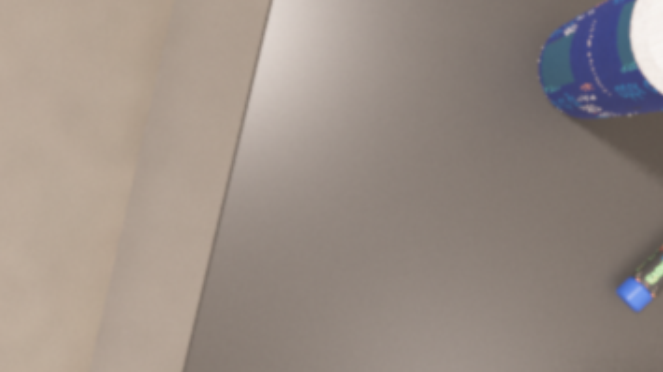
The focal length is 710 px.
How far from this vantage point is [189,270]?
1042 mm

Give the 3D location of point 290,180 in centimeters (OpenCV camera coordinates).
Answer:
(-2.2, -0.3, 38.2)

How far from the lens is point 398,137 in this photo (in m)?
0.379

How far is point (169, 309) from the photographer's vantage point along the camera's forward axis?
1.046 meters

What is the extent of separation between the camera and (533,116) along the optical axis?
376mm

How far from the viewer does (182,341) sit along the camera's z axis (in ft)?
3.438

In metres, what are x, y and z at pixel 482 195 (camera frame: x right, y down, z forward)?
(0.082, 0.005, 0.379)

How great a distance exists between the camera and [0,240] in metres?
0.673

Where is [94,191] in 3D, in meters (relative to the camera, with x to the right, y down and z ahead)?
(-0.289, 0.007, 0.889)

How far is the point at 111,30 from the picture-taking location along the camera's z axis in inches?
32.04

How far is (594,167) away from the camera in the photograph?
37.6 centimetres

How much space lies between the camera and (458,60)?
37.5cm
